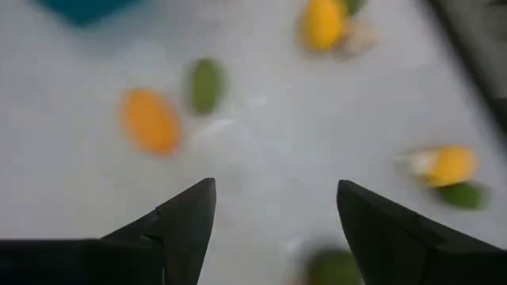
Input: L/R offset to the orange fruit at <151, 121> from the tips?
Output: Left by 11.1 centimeters
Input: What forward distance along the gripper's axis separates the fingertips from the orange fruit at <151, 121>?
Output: 14.6 centimeters
